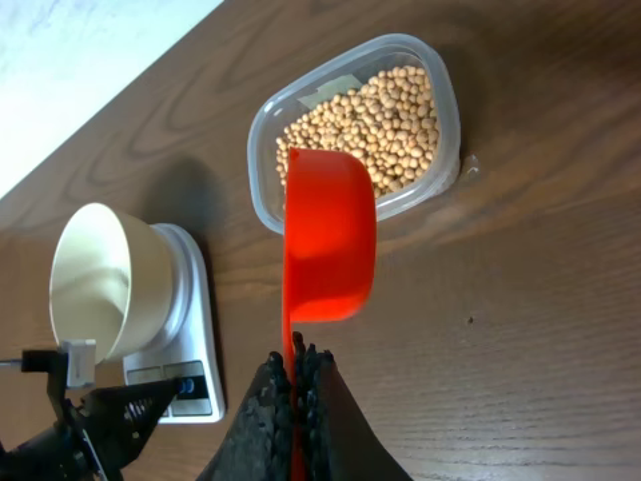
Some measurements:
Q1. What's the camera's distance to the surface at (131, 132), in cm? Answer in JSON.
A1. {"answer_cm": 59}

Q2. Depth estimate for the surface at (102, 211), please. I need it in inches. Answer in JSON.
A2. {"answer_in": 17}

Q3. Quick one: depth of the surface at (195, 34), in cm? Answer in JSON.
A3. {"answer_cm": 53}

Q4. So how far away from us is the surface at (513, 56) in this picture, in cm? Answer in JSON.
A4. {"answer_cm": 31}

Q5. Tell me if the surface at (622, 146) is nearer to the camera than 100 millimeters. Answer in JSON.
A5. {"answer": false}

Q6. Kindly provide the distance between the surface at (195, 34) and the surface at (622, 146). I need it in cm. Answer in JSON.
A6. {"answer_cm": 47}

